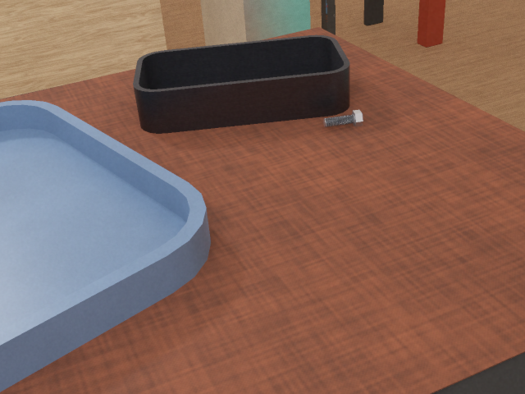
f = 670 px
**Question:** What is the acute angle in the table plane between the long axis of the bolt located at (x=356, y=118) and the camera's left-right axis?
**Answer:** 10°

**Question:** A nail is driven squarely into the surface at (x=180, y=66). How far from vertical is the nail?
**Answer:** 90°

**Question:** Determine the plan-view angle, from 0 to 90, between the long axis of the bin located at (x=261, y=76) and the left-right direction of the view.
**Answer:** 5°

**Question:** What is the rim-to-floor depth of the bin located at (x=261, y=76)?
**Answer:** 3 centimetres

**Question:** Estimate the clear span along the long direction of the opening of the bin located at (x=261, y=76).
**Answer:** 14 centimetres

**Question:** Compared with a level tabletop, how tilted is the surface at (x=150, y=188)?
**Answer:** 90°

